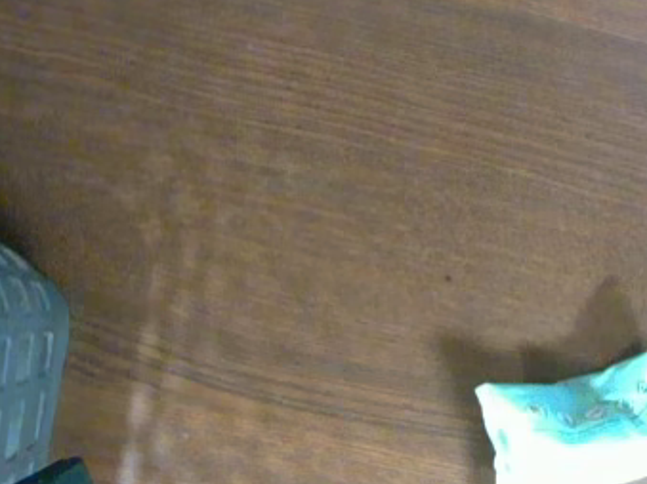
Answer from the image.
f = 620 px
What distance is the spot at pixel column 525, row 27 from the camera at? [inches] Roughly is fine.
That's 15 in.
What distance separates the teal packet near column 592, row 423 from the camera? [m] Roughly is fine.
0.32 m, roughly.
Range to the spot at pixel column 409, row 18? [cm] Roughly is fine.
Depth: 39 cm.
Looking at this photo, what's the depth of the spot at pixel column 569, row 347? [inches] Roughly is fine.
14 in from the camera.
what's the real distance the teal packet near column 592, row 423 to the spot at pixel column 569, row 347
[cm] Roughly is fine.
It comes to 5 cm.
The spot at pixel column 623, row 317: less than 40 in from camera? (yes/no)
yes
